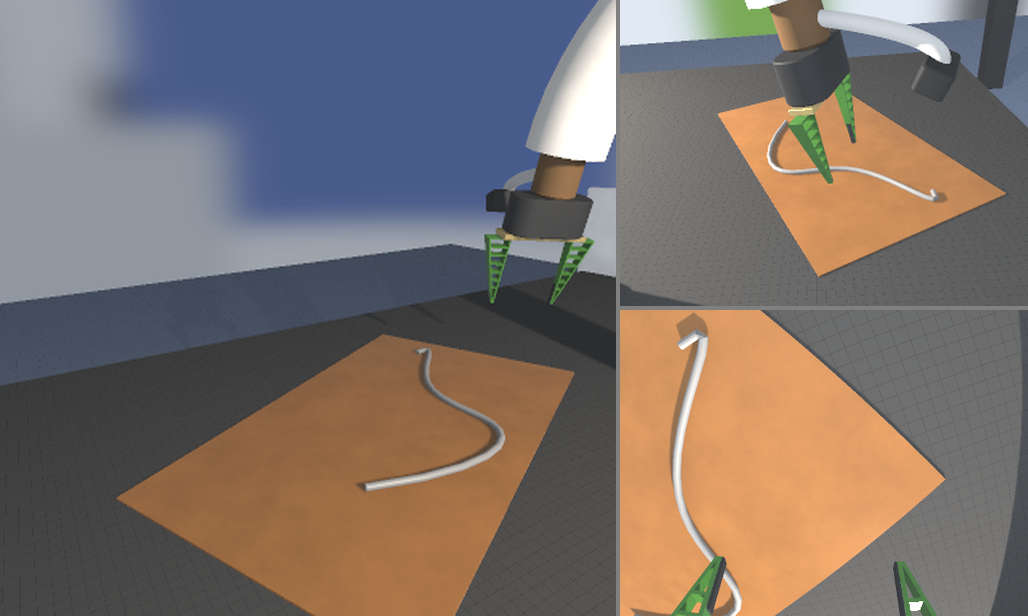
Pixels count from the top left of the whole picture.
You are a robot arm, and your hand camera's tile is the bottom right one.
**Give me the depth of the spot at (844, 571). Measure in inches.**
Depth: 9.6 in.

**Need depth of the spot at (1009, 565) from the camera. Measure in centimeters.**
The depth is 23.0 cm.

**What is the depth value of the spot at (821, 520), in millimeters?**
It's about 226 mm away.

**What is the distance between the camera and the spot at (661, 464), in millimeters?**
224 mm, roughly.

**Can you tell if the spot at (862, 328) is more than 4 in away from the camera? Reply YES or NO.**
YES

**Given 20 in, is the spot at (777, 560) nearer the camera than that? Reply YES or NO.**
YES

